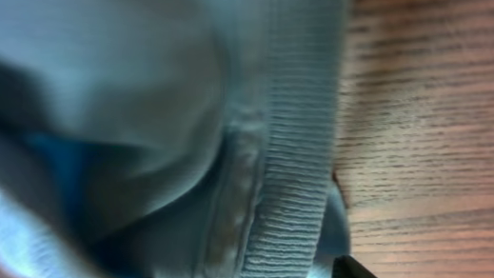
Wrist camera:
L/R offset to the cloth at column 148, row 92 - 3.2 centimeters left
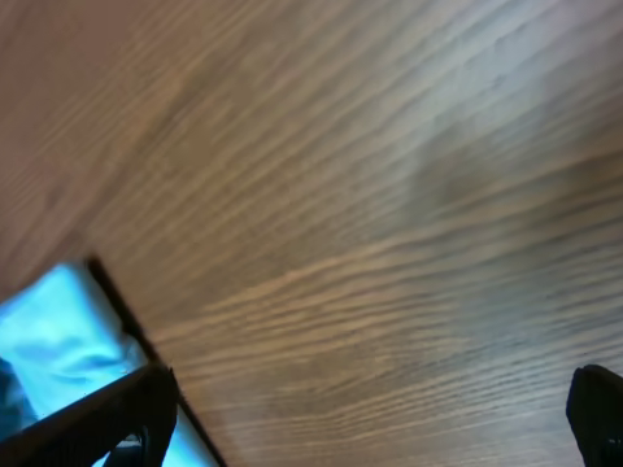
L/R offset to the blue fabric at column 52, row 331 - 22.8 centimeters left
